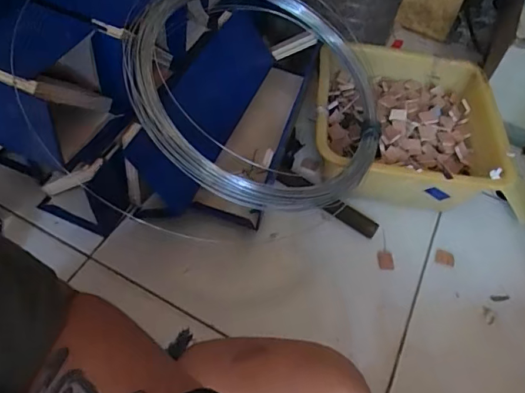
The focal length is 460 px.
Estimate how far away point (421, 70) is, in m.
0.655
